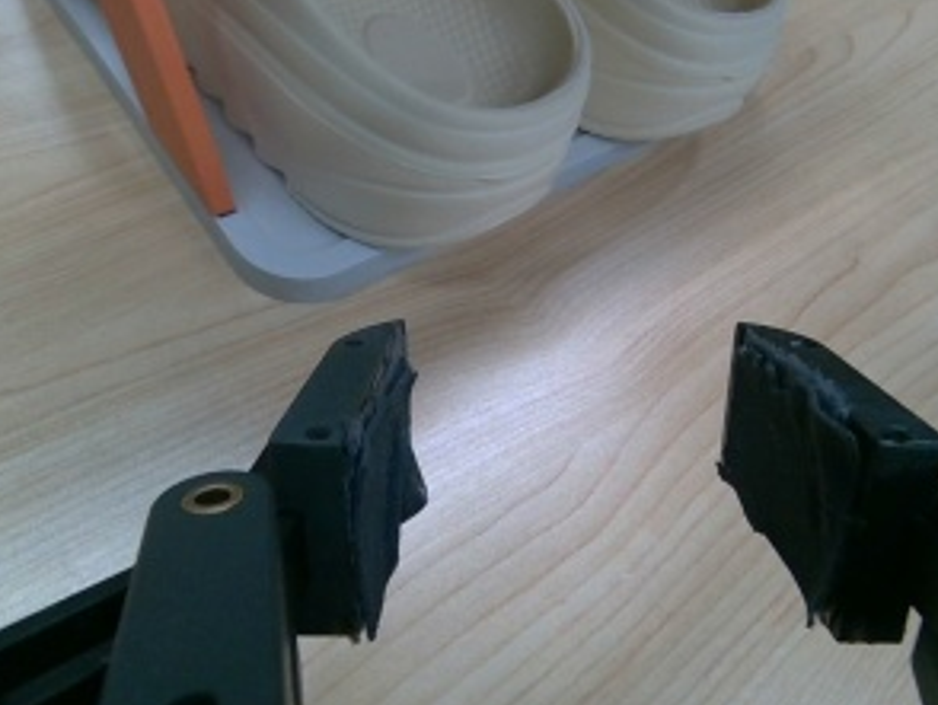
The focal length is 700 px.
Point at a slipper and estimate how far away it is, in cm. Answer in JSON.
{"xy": [400, 87], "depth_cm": 16.2}
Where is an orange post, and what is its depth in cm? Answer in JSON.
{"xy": [132, 30], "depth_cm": 16.9}
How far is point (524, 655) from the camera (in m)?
0.171
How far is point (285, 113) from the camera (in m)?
0.178
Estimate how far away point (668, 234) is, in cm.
25.2
